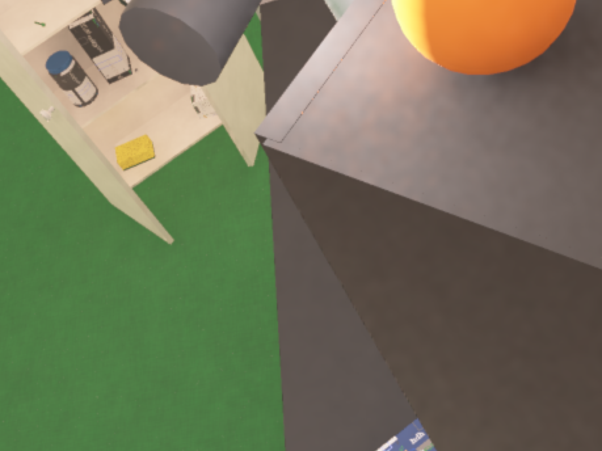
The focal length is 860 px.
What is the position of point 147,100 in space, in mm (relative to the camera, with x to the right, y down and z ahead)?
(-444, -363, 2480)

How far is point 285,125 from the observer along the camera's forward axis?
14.80 inches

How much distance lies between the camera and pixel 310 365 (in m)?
1.000

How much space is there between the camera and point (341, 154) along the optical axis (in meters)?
0.357

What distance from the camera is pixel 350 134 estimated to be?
14.24 inches

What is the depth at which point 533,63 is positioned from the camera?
351 mm

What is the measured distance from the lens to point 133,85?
2.214 meters

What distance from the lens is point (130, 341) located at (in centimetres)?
212.5

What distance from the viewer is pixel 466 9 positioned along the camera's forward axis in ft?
1.014

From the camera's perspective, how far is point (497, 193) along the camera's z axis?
32.3cm
